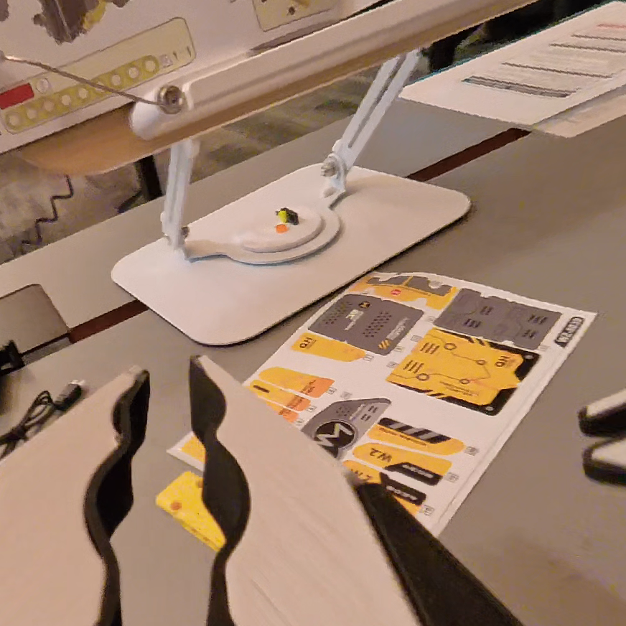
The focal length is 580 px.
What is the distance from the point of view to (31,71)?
0.253m

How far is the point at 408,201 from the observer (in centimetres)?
47.5

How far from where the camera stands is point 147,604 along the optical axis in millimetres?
208

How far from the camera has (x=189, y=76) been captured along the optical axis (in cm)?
27.2

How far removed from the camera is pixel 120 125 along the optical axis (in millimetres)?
275

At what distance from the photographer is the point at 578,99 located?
593 mm
